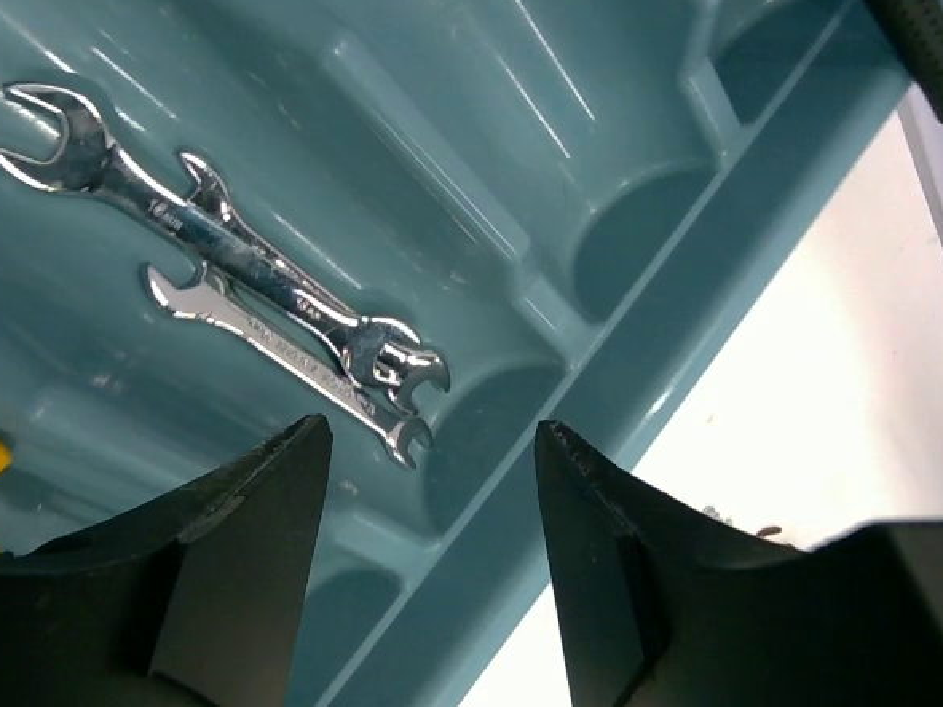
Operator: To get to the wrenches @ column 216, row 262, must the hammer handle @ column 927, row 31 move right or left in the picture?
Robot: left
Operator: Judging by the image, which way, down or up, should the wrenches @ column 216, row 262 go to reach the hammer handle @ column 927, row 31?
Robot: up
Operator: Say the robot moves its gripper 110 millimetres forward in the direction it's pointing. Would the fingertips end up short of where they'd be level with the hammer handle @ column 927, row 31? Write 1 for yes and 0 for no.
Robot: 1
